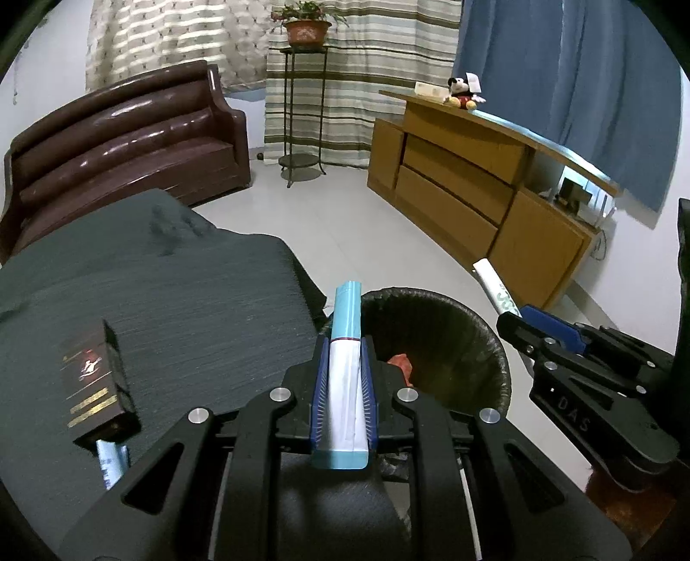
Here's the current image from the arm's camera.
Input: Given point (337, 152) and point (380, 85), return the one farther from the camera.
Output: point (337, 152)
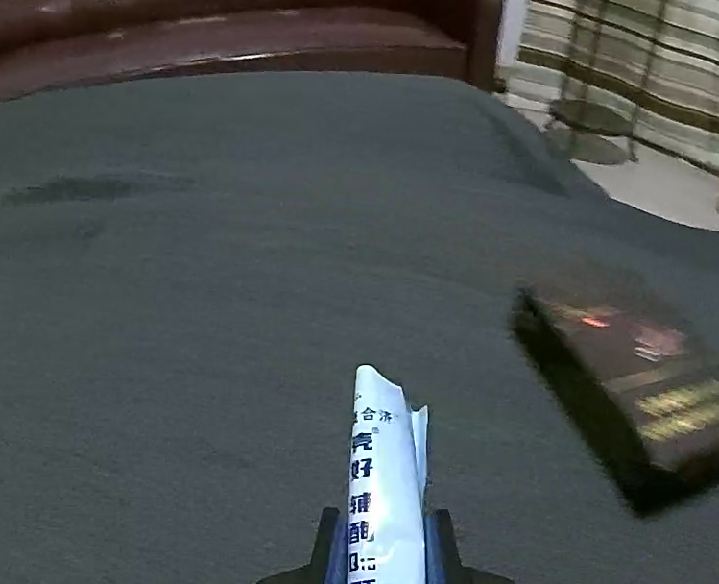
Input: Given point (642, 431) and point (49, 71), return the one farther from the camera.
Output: point (49, 71)
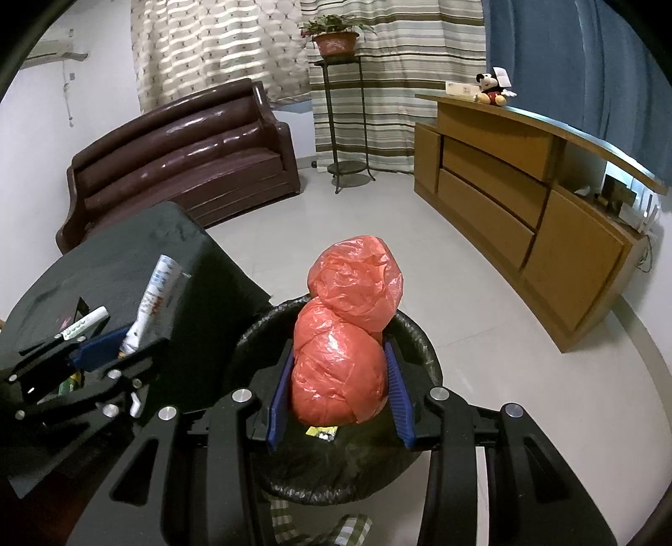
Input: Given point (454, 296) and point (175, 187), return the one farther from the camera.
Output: point (175, 187)
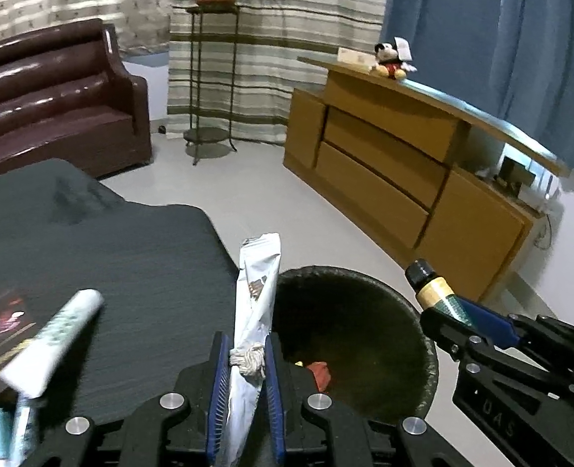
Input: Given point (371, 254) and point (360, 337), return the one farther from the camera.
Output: point (371, 254)
